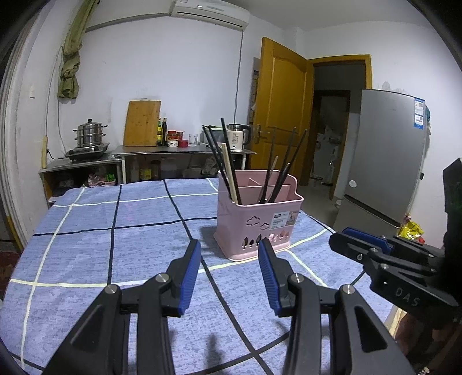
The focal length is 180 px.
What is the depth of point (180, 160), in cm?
163.6
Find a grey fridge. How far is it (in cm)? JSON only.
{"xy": [369, 191], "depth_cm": 86.3}
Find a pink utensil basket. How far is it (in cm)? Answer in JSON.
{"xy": [242, 224], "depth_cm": 27.7}
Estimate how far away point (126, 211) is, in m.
0.404
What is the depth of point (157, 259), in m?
0.276
